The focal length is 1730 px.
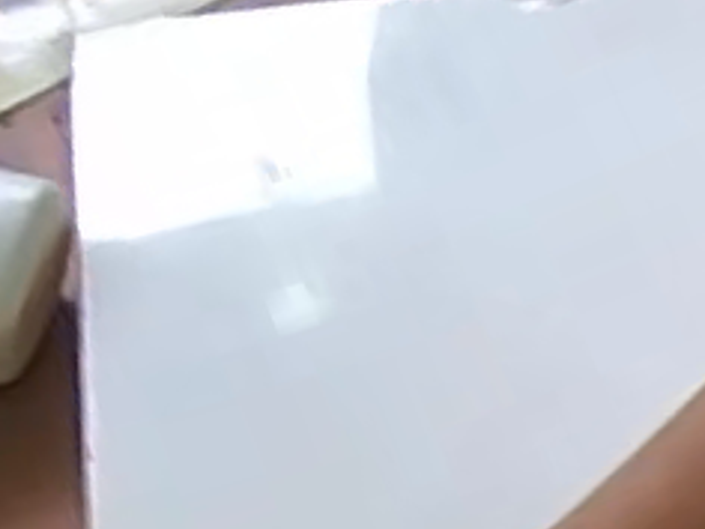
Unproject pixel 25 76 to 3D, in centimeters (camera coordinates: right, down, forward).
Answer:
(-15.3, -8.8, 80.8)

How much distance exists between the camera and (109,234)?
786 millimetres

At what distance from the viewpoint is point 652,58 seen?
0.812 m

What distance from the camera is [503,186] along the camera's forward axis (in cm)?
82.2

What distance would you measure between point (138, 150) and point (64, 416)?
0.174 meters

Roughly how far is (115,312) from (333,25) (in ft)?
0.538

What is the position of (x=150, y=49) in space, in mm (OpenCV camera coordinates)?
(-91, -97, 780)

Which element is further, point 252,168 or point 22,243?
point 252,168

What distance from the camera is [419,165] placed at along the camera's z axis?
0.811 m

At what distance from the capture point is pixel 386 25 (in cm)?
78.7

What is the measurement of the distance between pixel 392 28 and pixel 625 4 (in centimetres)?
10.8

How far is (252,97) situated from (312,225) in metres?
0.067

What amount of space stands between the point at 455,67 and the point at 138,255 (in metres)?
0.168

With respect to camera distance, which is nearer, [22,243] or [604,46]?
[22,243]

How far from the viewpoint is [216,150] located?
791 millimetres

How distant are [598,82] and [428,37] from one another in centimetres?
8.3

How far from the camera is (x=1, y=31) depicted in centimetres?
82.6

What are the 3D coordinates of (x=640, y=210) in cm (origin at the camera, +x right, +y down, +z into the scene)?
(13.6, -2.5, 83.3)

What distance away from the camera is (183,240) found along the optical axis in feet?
2.613

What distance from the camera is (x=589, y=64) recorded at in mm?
810
